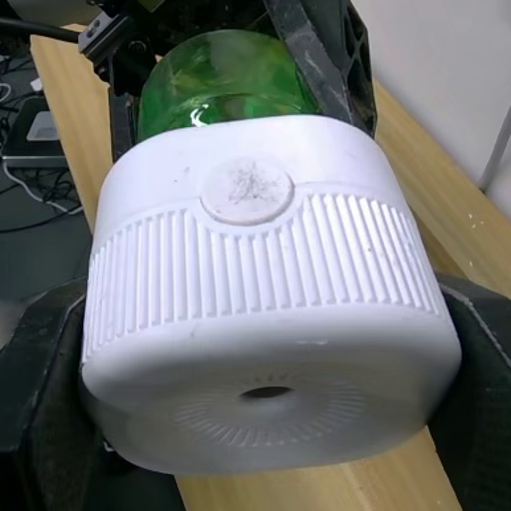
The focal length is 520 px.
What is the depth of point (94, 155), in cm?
47.1
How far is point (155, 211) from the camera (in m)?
0.071
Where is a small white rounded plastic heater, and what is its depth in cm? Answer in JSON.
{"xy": [270, 331], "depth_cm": 6.0}
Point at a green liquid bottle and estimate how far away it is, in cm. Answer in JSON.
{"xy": [217, 74], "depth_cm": 10.5}
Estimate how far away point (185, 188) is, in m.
0.072
